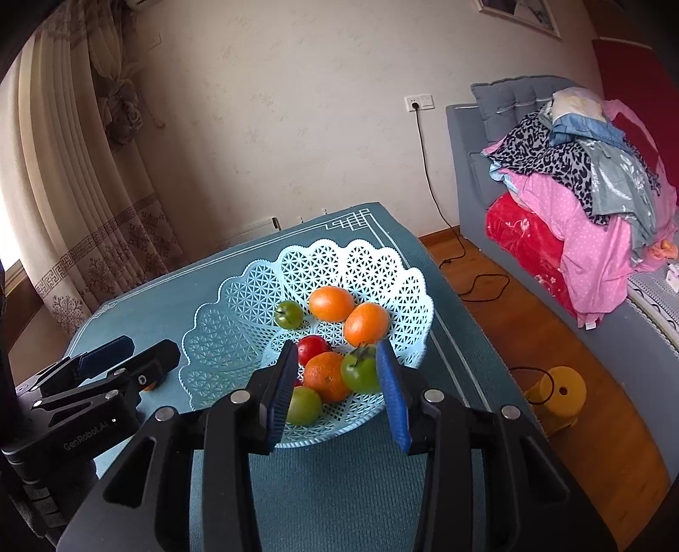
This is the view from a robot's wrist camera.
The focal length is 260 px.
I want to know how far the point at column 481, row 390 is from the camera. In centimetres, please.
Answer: 16.8 centimetres
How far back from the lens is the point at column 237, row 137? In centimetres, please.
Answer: 113.4 centimetres
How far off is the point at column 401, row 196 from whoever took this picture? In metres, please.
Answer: 1.462 metres
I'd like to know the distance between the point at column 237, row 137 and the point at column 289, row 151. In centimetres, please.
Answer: 29.0 centimetres
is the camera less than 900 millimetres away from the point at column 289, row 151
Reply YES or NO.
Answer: NO
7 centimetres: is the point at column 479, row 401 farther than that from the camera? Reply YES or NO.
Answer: YES
